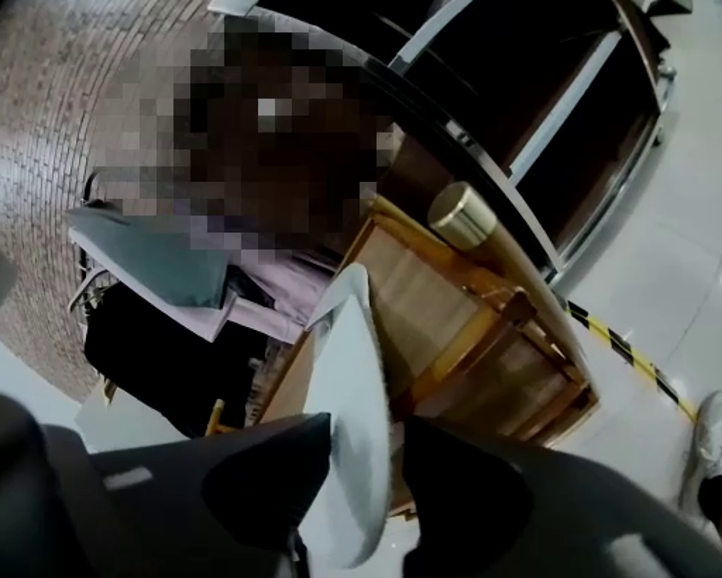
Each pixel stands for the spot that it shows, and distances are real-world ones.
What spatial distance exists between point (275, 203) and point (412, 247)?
0.923ft

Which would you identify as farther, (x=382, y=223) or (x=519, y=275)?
(x=382, y=223)

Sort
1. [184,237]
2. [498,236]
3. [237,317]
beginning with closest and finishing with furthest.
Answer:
1. [498,236]
2. [184,237]
3. [237,317]

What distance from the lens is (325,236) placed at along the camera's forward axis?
1.382 feet

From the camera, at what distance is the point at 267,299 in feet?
1.798

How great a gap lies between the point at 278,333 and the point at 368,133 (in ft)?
1.697

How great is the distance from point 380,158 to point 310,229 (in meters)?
0.181

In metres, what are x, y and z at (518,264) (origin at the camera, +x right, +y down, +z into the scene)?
(0.070, -0.012, 0.082)

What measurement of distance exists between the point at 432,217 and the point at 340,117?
0.962 feet

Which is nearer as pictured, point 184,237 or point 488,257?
point 488,257

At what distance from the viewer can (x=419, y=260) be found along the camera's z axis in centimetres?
16.7

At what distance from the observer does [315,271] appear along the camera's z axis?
1.625 ft

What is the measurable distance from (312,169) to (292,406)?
384 millimetres

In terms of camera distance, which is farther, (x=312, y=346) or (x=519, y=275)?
(x=312, y=346)

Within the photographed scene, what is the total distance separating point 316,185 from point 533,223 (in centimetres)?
44.4

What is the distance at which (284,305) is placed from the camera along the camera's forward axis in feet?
1.690

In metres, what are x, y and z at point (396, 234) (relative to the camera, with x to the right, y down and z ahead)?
(0.037, -0.057, 0.217)

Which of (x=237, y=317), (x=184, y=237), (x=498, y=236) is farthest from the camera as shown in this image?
(x=237, y=317)

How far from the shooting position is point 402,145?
1.005 feet

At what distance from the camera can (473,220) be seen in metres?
0.071

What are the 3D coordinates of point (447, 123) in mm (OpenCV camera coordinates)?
(131, -262, 276)

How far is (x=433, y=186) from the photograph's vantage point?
1.138 ft

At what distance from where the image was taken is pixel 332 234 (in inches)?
16.48
